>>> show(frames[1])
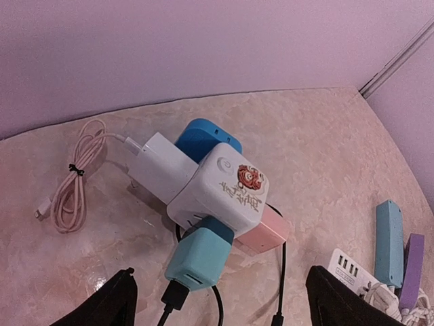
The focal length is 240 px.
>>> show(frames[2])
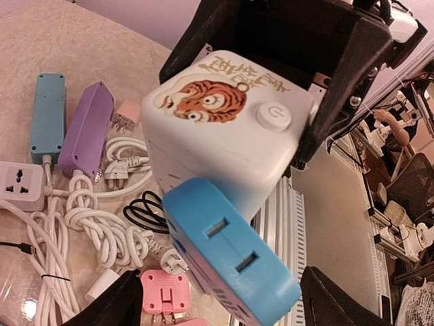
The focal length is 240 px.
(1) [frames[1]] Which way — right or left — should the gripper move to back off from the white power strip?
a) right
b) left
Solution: b) left
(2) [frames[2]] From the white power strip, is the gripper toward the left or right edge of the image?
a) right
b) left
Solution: a) right
